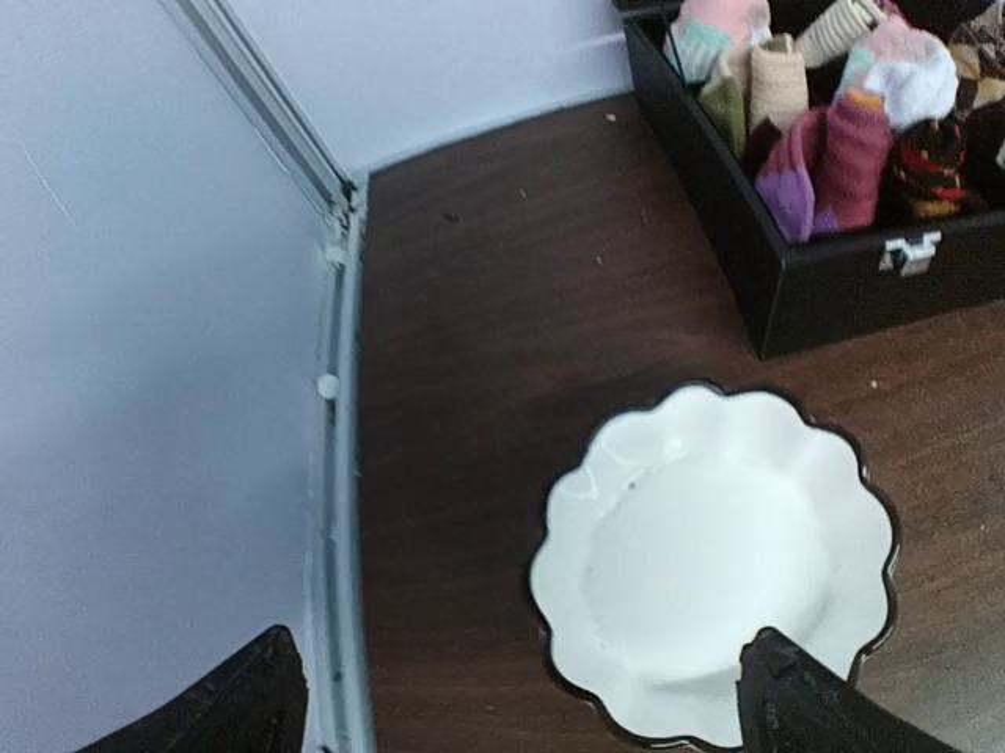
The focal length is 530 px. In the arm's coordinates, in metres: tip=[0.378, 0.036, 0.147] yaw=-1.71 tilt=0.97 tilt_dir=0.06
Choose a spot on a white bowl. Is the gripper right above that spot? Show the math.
White bowl: at (716, 518)
Spot straight below the gripper: (592, 665)
Offset right in the picture ≈ 0.050 m
Offset up in the picture ≈ 0.055 m
Picture right, in the arm's axes = (cos(yaw), sin(yaw)) = (cos(-1.71), sin(-1.71)) = (-0.139, -0.990)
Picture up, in the arm's axes = (-sin(yaw), cos(yaw)) = (0.990, -0.139)
Move = offset right · picture right + offset up · picture up = 0.050 · (-0.139, -0.990) + 0.055 · (0.990, -0.139) = (0.048, -0.057) m
Goal = tip + move = (0.378, 0.036) + (0.048, -0.057) = (0.426, -0.021) m
Length of the move = √(0.048² + (-0.057)²) = 0.075 m
Lined up (within 0.02 m)? 0.075 ≥ 0.02, so no
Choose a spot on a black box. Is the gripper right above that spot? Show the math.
Black box: at (833, 289)
Spot straight below the gripper: (592, 665)
Offset right in the picture ≈ 0.114 m
Offset up in the picture ≈ 0.134 m
Picture right, in the arm's axes = (cos(yaw), sin(yaw)) = (cos(-1.71), sin(-1.71)) = (-0.139, -0.990)
Picture up, in the arm's axes = (-sin(yaw), cos(yaw)) = (0.990, -0.139)
Move = offset right · picture right + offset up · picture up = 0.114 · (-0.139, -0.990) + 0.134 · (0.990, -0.139) = (0.117, -0.131) m
Goal = tip + move = (0.378, 0.036) + (0.117, -0.131) = (0.495, -0.095) m
Length of the move = √(0.117² + (-0.131)²) = 0.176 m
Lined up (within 0.02 m)? 0.176 ≥ 0.02, so no
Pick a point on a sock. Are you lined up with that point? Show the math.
Sock: at (779, 90)
Spot straight below the gripper: (592, 665)
Offset right in the picture ≈ 0.130 m
Offset up in the picture ≈ 0.259 m
Picture right, in the arm's axes = (cos(yaw), sin(yaw)) = (cos(-1.71), sin(-1.71)) = (-0.139, -0.990)
Picture up, in the arm's axes = (-sin(yaw), cos(yaw)) = (0.990, -0.139)
Move = offset right · picture right + offset up · picture up = 0.130 · (-0.139, -0.990) + 0.259 · (0.990, -0.139) = (0.238, -0.165) m
Goal = tip + move = (0.378, 0.036) + (0.238, -0.165) = (0.616, -0.129) m
Length of the move = √(0.238² + (-0.165)²) = 0.290 m
Lined up (within 0.02 m)? 0.290 ≥ 0.02, so no
